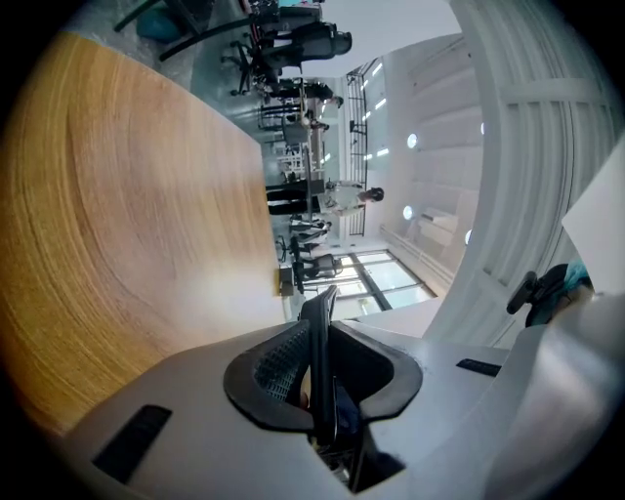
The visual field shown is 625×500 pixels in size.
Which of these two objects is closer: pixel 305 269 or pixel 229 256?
pixel 229 256

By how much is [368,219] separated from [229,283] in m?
7.30

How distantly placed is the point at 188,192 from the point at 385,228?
790.9cm

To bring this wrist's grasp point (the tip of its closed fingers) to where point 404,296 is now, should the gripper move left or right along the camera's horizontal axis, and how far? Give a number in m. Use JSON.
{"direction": "right", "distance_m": 2.763}

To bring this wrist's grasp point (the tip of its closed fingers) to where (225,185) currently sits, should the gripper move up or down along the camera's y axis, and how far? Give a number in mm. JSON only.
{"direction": "up", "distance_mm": 201}

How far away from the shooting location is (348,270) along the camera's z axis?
535.7 centimetres

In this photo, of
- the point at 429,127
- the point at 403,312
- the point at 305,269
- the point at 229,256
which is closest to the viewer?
the point at 229,256

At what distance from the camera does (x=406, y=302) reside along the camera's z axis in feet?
12.72

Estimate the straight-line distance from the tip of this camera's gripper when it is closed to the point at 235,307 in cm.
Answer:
30.0

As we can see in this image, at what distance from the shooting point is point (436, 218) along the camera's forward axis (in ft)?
13.43

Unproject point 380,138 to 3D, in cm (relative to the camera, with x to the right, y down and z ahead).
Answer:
(284.2, -482.6, 536.7)

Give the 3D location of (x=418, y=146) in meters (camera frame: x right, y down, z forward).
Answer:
(4.287, -4.202, 4.750)

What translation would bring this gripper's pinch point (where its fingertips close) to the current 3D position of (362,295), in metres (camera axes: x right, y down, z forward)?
(1.396, 1.406, 4.104)

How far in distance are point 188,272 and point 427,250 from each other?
6.38m

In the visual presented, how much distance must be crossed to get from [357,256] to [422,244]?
2.69 meters

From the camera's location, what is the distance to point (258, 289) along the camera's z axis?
1.614ft

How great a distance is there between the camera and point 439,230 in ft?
13.62

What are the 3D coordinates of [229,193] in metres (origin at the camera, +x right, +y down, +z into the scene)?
(-0.218, -0.135, 0.332)

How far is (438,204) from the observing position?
171.45 inches

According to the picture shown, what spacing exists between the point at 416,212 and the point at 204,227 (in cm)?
697.9

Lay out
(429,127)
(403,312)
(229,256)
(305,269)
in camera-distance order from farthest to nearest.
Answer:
(429,127)
(403,312)
(305,269)
(229,256)

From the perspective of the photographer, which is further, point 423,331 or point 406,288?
point 406,288

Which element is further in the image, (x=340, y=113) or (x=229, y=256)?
(x=340, y=113)

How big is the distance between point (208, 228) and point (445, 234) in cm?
579.2

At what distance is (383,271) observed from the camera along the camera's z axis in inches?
205.98

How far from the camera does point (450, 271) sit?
3.60 meters

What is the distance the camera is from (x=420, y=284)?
4.42 m
